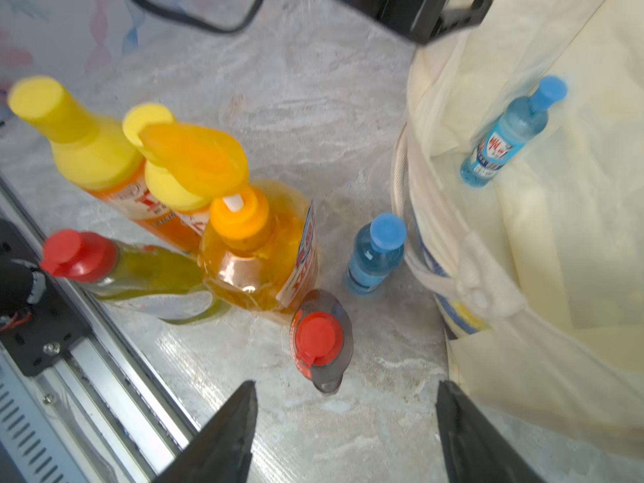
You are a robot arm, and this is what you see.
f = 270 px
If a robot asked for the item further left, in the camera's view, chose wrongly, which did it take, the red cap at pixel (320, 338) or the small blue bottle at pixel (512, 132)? the small blue bottle
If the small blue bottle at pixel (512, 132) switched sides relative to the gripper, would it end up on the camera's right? no
